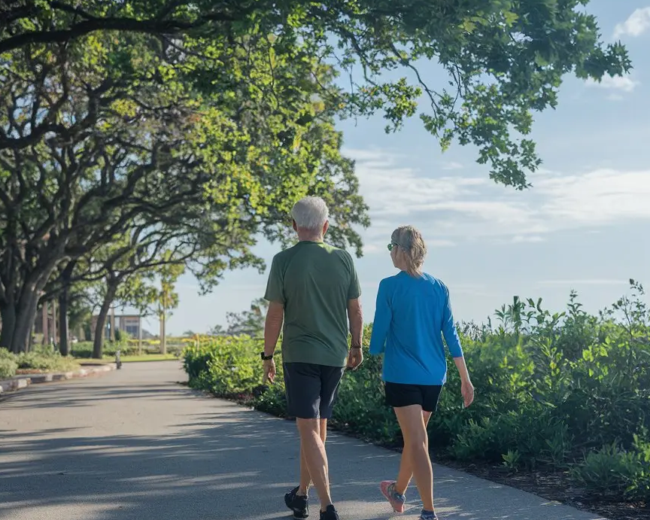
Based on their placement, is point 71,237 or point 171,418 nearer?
point 171,418

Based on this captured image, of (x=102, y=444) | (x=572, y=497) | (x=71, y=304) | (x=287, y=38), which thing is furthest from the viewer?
(x=71, y=304)

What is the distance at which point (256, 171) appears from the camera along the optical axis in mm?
24334

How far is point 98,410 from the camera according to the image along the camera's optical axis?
15642mm

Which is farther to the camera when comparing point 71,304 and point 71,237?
point 71,304

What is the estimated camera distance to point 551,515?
6.12 metres

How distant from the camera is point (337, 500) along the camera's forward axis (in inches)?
264

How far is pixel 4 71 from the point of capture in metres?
22.9

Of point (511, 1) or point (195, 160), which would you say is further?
point (195, 160)

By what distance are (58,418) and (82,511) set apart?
8138mm

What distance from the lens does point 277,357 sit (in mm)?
18867

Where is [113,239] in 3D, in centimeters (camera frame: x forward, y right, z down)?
(4050, -982, -94)

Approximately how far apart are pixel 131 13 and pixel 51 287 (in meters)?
27.5

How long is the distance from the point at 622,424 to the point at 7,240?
1144 inches

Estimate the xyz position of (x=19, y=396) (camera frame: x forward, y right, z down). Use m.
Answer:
(20.26, -7.14, 3.20)

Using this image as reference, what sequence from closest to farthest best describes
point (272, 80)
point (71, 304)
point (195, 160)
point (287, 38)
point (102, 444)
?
point (102, 444), point (287, 38), point (272, 80), point (195, 160), point (71, 304)

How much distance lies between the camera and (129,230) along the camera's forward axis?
4692cm

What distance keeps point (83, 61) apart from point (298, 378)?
17692 mm

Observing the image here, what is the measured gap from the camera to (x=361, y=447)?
9835mm

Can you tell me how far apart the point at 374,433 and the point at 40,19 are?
37.0ft

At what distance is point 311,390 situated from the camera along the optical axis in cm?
566

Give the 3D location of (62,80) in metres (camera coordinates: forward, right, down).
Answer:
(22.20, -6.63, -4.54)

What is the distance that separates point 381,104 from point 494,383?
920 cm
